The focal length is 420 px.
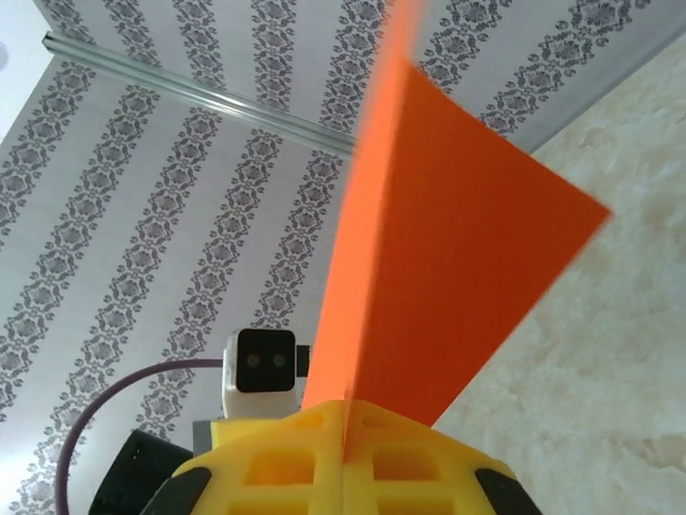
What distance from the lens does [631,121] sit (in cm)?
48.1

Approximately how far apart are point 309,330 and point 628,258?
0.559 meters

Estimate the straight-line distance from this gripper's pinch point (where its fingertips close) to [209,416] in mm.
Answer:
763

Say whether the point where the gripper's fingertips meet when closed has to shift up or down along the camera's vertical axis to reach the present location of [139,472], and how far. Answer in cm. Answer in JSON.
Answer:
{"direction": "down", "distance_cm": 9.9}

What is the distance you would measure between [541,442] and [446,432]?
0.241 meters

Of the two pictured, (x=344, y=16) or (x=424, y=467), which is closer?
(x=424, y=467)

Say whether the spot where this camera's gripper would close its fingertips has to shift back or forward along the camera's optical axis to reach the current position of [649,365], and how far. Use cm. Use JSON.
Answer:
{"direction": "forward", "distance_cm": 26.1}

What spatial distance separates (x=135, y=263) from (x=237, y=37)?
17.89 inches

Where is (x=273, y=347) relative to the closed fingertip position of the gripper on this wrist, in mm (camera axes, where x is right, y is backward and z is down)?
(-45, -178, 19)

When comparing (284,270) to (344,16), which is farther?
(284,270)

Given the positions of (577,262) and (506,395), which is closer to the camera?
(577,262)

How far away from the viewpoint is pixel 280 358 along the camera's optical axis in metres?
0.271

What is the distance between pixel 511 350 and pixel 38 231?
0.854 metres

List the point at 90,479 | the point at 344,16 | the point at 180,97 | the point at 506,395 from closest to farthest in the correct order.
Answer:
the point at 506,395
the point at 344,16
the point at 90,479
the point at 180,97

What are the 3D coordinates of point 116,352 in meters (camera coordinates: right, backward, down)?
(-0.418, -0.770, 0.166)

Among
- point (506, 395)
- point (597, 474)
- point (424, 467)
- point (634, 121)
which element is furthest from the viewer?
point (506, 395)

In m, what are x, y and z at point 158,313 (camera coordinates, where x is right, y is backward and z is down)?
(-0.352, -0.797, 0.098)

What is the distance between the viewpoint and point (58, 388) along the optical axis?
0.742m

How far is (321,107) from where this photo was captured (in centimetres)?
81.9

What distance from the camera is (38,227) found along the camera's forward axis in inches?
31.10

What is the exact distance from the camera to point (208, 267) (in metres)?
0.829

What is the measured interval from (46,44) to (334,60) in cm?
62.1

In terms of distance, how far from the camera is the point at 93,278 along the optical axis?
791 millimetres

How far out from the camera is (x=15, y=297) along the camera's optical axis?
2.493ft

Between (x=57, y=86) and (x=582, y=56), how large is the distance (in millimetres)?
947

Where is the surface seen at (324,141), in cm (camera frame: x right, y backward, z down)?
(-4.1, -88.5, -25.4)

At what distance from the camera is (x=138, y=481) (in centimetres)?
26.5
